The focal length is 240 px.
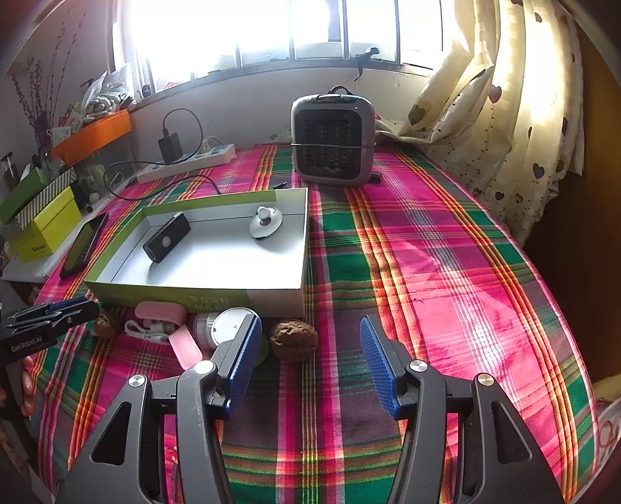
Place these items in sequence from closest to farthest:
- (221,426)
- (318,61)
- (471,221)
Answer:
(221,426)
(471,221)
(318,61)

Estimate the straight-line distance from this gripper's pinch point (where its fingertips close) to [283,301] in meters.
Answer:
0.040

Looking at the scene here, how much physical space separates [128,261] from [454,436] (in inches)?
14.65

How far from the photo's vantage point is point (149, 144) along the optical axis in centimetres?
54.9

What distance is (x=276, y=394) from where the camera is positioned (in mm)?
138

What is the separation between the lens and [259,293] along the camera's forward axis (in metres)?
0.159

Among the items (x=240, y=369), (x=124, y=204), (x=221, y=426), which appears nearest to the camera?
(x=240, y=369)

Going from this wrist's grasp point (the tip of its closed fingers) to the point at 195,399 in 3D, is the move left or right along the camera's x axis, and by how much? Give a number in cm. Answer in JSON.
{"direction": "left", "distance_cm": 3.6}

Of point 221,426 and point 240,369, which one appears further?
point 221,426

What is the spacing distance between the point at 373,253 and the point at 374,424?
0.156 m

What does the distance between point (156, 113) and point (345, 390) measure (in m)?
0.779

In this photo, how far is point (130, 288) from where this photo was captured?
0.168m

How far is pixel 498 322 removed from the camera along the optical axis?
0.155 metres

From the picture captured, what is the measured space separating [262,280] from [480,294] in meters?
0.203

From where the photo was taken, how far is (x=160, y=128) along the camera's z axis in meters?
0.525

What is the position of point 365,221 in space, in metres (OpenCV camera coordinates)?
(0.066, -0.044, 0.267)

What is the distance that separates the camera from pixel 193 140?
563mm

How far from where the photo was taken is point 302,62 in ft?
1.459

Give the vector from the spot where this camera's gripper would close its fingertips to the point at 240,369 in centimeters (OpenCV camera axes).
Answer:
(-2.7, 0.5, -4.9)

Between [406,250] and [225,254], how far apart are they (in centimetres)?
18.7

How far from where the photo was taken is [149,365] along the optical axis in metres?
0.149

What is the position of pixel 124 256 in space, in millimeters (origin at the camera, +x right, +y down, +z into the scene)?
(-237, -5, 242)

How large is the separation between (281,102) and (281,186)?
1.132 feet

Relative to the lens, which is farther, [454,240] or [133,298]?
[454,240]

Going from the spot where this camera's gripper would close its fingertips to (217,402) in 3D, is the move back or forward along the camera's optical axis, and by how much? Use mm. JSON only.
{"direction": "back", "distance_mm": 66}

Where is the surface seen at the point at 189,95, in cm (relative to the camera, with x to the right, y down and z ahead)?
(-32.4, -44.9, 47.9)

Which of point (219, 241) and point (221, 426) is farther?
point (219, 241)
